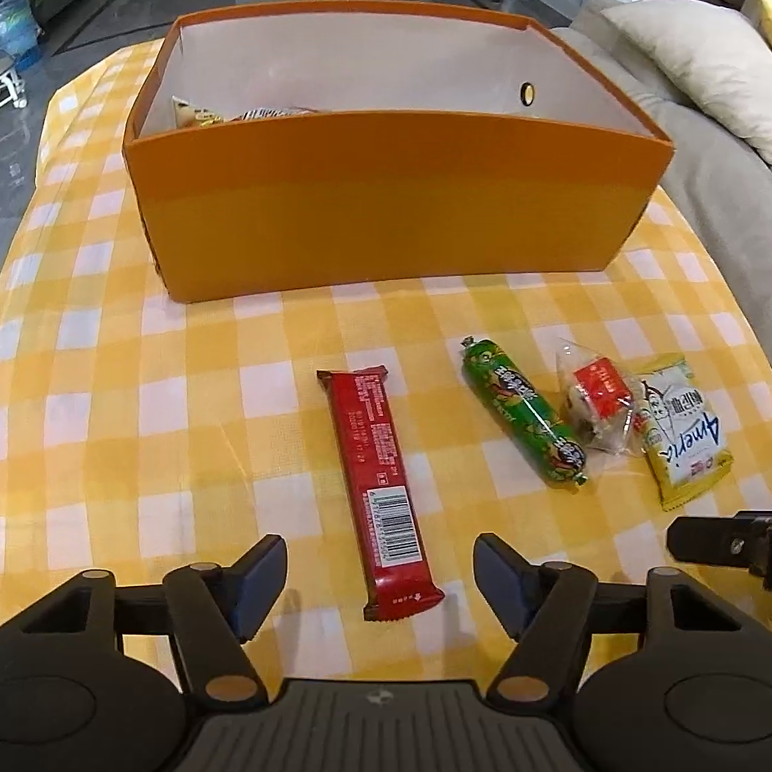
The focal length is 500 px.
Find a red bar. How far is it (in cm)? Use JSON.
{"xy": [381, 482], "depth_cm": 21.9}
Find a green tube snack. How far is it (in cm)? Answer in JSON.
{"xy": [523, 412], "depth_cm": 23.8}
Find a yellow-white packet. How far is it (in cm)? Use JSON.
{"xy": [683, 428], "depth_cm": 25.1}
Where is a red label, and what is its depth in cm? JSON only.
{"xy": [600, 402], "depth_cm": 22.1}
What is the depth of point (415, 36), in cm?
31.3
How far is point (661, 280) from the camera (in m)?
0.32
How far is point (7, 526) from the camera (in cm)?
20.1
